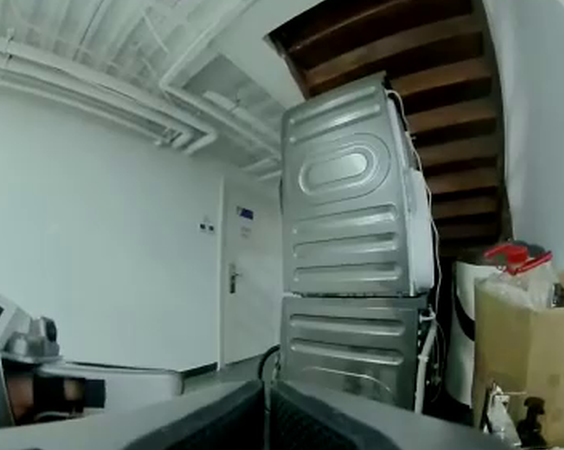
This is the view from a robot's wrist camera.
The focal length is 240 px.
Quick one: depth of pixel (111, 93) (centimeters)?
152.9cm
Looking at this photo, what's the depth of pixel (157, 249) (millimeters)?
1973mm
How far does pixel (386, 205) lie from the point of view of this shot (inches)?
30.0in
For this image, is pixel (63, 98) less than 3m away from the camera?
yes
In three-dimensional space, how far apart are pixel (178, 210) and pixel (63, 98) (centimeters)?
138.0cm
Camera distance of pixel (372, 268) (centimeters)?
74.7cm
